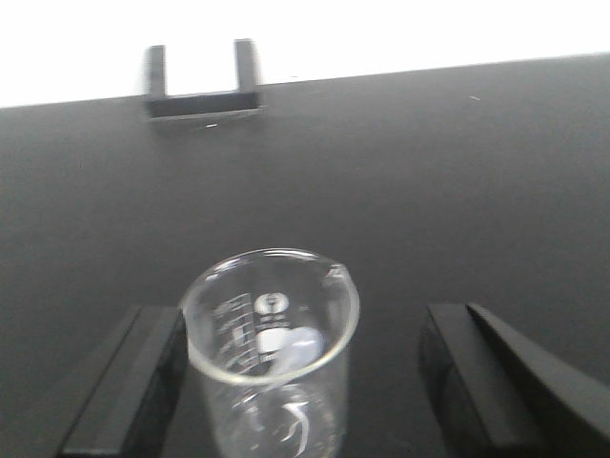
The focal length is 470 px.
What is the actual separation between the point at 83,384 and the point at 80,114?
2.068 feet

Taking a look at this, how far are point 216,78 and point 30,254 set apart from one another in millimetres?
327

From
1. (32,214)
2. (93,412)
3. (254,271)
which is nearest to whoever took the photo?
(93,412)

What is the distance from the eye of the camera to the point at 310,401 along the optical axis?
198 mm

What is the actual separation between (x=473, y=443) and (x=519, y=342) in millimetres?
22

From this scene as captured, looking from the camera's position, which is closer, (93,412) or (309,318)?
(93,412)

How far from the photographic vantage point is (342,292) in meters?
0.212

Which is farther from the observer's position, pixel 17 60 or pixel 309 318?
pixel 17 60

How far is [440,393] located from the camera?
0.316 feet

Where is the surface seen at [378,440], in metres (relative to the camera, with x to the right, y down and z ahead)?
(0.038, 0.117, 0.245)

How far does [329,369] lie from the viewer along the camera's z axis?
18.6 centimetres

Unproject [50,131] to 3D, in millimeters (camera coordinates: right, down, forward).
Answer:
(-318, -104, 596)

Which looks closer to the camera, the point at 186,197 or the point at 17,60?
the point at 186,197

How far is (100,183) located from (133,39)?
10.17 inches

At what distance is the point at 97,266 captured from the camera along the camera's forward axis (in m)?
0.375

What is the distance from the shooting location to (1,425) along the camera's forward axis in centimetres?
26.5

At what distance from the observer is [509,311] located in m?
0.315

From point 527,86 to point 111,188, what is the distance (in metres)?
0.538

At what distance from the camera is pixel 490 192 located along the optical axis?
0.434 metres

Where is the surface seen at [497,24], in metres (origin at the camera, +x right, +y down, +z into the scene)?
(0.280, -0.277, 0.692)

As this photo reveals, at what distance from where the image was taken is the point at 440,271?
13.80 inches

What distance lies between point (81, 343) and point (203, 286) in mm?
145

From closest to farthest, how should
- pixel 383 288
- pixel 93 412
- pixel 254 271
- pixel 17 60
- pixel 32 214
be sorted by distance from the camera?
pixel 93 412
pixel 254 271
pixel 383 288
pixel 32 214
pixel 17 60
